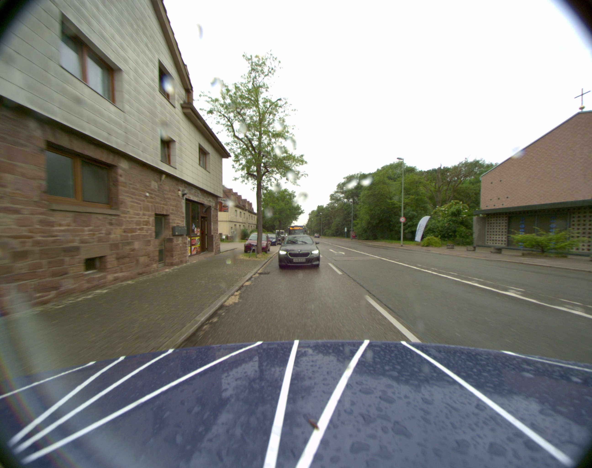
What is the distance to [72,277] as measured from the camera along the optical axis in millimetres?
4435

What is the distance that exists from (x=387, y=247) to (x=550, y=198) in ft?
51.1

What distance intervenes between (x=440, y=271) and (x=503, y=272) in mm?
2412

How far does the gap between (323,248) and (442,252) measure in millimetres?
10072

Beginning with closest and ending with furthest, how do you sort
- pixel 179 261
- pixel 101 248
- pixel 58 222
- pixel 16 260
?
1. pixel 16 260
2. pixel 58 222
3. pixel 101 248
4. pixel 179 261

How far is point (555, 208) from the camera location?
1678cm

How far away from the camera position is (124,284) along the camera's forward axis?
5851 millimetres

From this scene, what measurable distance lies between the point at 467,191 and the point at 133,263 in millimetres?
51247

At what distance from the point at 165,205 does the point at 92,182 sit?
8.83ft

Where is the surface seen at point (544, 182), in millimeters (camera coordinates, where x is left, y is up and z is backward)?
(-24507, 5296, -20637)

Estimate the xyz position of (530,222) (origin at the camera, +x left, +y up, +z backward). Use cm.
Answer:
(-2106, 129, -1872)

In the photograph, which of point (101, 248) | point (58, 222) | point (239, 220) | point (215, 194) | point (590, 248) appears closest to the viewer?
point (58, 222)

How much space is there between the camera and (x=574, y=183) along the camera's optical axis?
18437 mm

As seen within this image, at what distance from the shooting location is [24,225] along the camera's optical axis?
3707 mm

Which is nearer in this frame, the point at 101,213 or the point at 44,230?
the point at 44,230

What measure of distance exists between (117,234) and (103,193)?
3.63 ft

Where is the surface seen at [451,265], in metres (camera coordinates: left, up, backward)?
(-7.28, -1.40, -9.82)

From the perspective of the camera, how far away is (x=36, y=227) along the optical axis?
3889 mm

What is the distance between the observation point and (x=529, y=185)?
72.0 feet

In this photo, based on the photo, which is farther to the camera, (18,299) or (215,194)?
(215,194)

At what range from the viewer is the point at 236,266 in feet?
32.4

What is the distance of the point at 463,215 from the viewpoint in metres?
25.9

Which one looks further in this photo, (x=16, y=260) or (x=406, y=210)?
(x=406, y=210)
